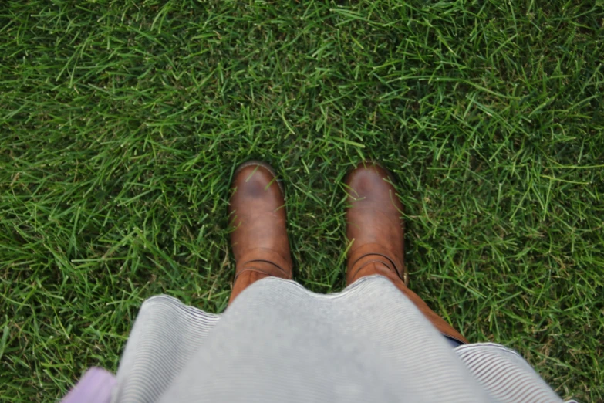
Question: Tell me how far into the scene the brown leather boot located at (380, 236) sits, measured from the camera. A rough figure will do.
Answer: 842 mm

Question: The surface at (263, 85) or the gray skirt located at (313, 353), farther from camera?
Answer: the surface at (263, 85)

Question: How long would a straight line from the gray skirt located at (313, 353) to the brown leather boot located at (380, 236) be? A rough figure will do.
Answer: 338 mm

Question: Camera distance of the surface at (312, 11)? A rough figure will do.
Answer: 837 mm

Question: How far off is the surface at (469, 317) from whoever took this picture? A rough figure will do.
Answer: 838 mm

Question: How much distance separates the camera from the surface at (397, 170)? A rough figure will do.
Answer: 850 mm

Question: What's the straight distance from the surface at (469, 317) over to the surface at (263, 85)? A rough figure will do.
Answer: 472 mm

